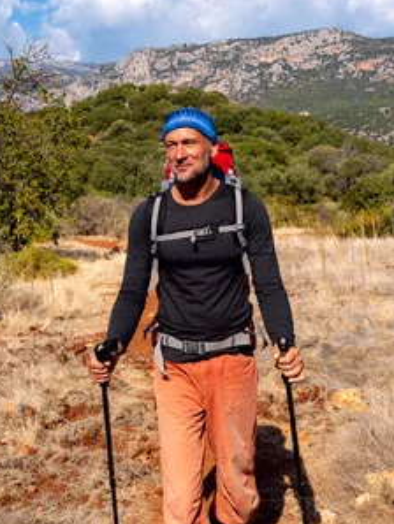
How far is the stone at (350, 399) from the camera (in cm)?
622.9
